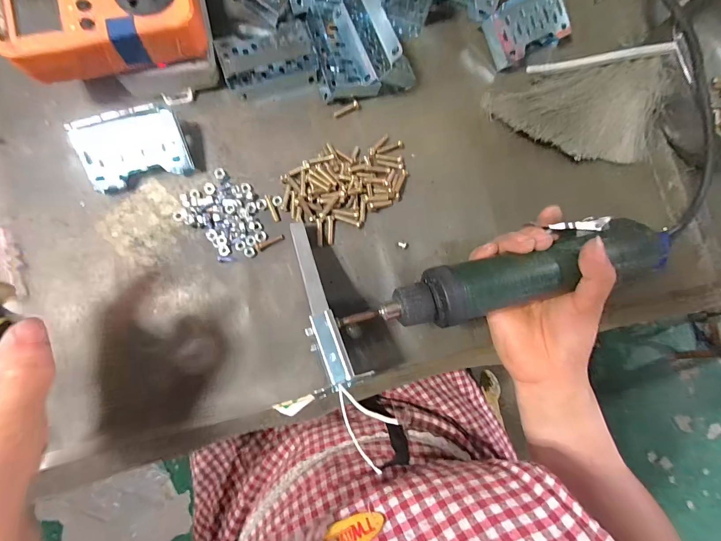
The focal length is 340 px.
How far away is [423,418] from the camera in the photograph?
366 mm

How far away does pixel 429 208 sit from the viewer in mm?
307

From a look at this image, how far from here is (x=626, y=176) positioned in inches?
12.86

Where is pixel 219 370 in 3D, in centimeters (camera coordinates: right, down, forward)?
(-11.3, 8.0, 27.5)

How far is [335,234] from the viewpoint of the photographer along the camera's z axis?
11.55 inches

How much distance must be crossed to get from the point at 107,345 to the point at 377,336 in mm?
212

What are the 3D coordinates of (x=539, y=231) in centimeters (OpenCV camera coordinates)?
(12.7, -2.8, 24.5)

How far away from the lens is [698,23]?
0.336 meters

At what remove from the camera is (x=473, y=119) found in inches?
12.31

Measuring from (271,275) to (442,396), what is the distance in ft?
0.762

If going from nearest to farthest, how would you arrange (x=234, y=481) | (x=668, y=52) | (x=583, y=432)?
1. (x=583, y=432)
2. (x=668, y=52)
3. (x=234, y=481)

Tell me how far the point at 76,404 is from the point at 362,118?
12.85 inches

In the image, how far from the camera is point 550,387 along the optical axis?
252mm

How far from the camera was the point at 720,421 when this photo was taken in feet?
3.788

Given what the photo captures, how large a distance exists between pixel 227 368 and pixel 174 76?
0.775 feet

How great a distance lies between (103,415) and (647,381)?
4.663 ft

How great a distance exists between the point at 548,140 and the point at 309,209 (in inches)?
8.56

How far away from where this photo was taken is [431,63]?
0.322m

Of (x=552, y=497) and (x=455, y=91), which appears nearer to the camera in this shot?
(x=552, y=497)

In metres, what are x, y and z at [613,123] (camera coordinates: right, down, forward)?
(0.227, -0.132, 0.308)

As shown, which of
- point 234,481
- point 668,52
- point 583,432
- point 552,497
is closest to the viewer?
point 552,497
